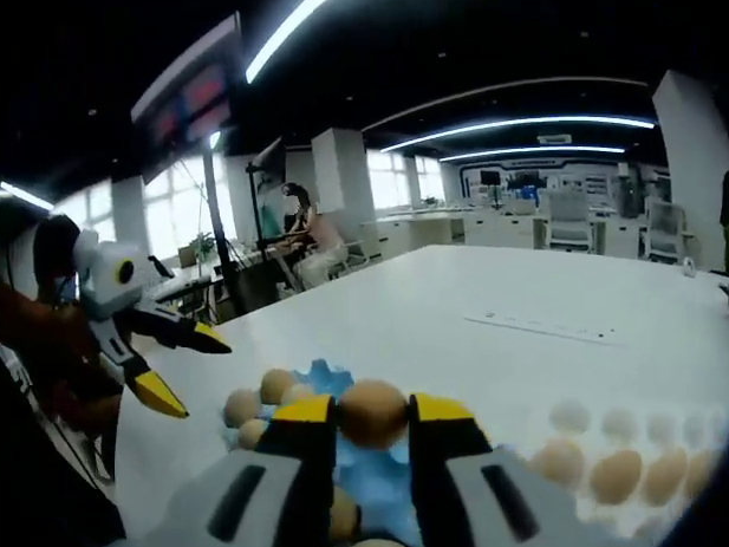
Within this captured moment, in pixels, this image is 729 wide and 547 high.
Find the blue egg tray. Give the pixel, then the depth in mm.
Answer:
(376, 479), 136 mm

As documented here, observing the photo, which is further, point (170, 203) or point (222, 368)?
point (170, 203)

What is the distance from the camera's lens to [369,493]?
0.122 m

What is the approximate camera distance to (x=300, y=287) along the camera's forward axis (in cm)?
213.0

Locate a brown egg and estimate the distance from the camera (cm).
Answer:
[372, 414], 10.0 cm

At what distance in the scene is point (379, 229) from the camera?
11.638ft

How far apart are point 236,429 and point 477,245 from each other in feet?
8.772

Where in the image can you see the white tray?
(618, 428)

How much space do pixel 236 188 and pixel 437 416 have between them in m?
4.861

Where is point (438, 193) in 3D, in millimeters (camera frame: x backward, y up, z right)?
(-6107, 2132, 1947)

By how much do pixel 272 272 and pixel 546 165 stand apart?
289.42 inches

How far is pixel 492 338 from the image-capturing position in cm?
32.3

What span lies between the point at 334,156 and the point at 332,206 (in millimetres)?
898

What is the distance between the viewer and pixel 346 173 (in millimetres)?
4114

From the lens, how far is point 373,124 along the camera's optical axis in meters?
3.983

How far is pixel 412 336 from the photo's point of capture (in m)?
0.378

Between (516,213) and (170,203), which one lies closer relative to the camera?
(516,213)

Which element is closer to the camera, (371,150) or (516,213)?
(516,213)

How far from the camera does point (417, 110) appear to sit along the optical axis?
3.493 m

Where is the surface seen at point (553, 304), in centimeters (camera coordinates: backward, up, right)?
(-37.1, -5.7, 36.0)
